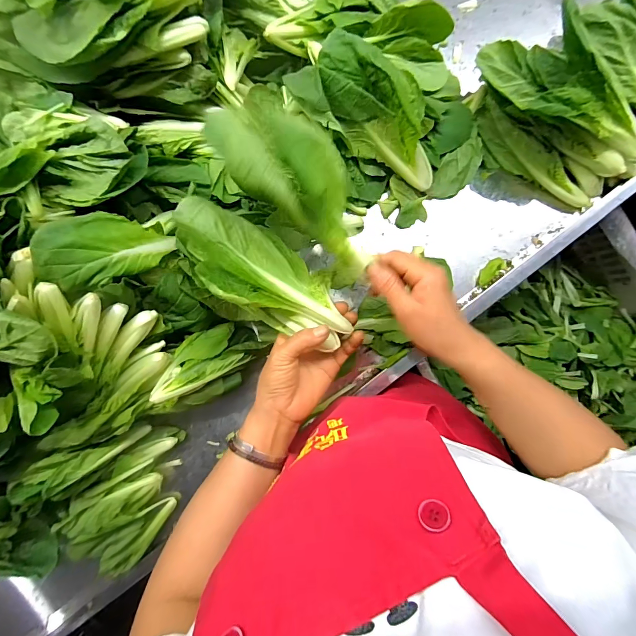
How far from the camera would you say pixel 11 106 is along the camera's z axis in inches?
13.17

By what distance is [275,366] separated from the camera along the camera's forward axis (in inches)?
13.37

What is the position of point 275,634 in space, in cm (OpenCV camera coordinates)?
(-2.3, 17.5, 19.5)

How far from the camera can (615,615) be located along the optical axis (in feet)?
0.556

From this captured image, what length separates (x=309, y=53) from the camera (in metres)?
0.395

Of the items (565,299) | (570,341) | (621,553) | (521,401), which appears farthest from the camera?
(565,299)

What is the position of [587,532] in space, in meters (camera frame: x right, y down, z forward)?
(0.155, 0.123, 0.203)

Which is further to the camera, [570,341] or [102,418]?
[570,341]

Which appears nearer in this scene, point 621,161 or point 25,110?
point 25,110

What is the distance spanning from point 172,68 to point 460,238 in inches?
14.62

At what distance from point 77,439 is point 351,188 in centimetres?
42.9

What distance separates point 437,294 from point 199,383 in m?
0.269

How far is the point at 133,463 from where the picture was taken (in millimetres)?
455

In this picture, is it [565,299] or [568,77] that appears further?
[565,299]

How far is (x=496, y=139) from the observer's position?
42.7cm

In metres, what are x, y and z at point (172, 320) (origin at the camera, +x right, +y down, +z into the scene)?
(-0.167, 0.003, 0.403)

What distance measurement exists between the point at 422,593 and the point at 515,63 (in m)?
0.492

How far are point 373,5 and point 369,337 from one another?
1.255 feet

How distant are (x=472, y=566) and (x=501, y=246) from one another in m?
0.367

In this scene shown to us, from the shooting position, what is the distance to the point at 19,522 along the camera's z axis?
1.533 feet

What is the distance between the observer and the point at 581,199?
42.7 centimetres

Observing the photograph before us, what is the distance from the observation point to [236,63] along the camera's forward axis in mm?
378

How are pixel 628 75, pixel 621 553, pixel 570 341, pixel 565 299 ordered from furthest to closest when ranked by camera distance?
pixel 565 299 → pixel 570 341 → pixel 628 75 → pixel 621 553
